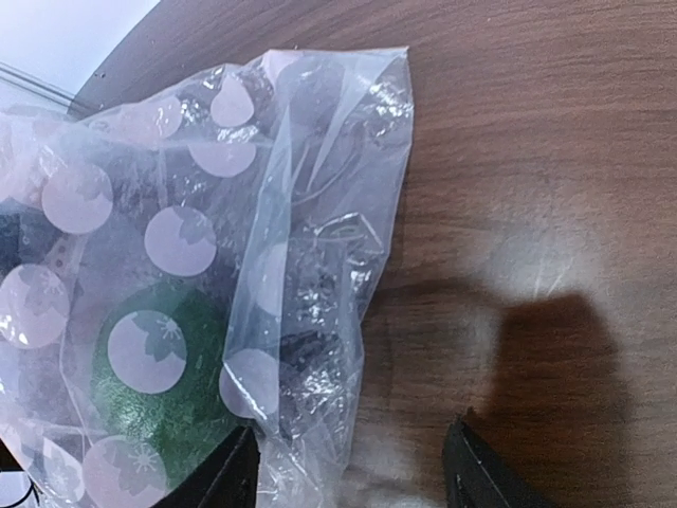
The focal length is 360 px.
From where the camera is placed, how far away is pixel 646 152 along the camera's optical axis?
8.5 cm

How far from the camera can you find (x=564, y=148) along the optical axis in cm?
10.1

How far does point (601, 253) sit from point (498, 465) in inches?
2.71

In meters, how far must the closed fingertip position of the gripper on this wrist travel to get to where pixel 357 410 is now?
0.03

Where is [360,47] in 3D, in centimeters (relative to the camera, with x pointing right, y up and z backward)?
(0.8, 10.1, -15.8)

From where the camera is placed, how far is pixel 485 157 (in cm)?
11.6

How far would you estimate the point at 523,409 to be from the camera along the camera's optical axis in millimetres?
93

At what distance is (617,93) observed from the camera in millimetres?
92

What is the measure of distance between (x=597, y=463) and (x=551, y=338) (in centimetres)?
4.4

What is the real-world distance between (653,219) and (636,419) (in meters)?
0.06

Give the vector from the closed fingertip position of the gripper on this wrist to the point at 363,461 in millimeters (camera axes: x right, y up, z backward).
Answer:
(6, -22, -24)

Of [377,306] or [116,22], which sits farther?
[116,22]

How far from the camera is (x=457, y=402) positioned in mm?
104

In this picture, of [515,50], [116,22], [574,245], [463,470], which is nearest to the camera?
[463,470]

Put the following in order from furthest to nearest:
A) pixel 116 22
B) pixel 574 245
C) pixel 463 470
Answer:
pixel 116 22, pixel 574 245, pixel 463 470

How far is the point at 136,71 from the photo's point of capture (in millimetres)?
348

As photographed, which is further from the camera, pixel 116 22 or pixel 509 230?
pixel 116 22

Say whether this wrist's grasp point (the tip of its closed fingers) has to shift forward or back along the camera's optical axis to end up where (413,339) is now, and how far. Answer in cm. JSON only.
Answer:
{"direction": "forward", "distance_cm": 2.5}

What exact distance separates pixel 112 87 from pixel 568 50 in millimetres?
536

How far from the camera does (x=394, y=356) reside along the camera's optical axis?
0.391 feet

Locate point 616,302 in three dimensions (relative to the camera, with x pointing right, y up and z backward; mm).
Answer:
(81, -15, -85)

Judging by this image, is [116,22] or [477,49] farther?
[116,22]

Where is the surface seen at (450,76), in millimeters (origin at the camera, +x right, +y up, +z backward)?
(43, 71, -129)

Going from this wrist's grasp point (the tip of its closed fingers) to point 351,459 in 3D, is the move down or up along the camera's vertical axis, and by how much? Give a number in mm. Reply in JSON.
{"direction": "down", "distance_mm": 23}

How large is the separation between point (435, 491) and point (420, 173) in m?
0.11

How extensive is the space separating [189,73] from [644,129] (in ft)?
1.00

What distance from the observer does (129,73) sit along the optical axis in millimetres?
367
